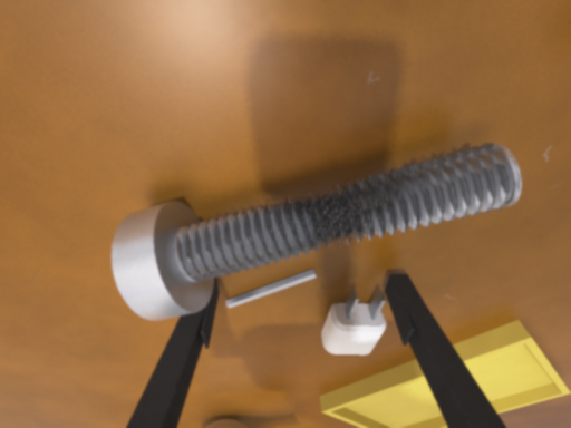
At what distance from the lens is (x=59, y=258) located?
0.12m

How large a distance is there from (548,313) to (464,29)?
0.17 metres

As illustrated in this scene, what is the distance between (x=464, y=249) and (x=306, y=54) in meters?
0.11

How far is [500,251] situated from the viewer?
135 mm

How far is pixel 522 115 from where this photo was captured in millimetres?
95

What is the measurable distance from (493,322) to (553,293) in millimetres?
34

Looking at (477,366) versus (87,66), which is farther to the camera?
(477,366)

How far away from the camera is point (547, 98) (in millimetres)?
92

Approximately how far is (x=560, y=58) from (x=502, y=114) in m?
0.02

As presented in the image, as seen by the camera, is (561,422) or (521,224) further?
(561,422)

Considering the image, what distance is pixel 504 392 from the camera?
0.770 ft

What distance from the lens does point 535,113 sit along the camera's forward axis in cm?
9.5

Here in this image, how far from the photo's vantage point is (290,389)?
0.22 m

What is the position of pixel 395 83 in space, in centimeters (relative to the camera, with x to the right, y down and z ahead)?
(3.2, -3.9, 8.7)

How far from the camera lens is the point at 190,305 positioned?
93 mm

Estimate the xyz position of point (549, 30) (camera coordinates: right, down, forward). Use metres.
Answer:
(0.072, -0.050, 0.081)
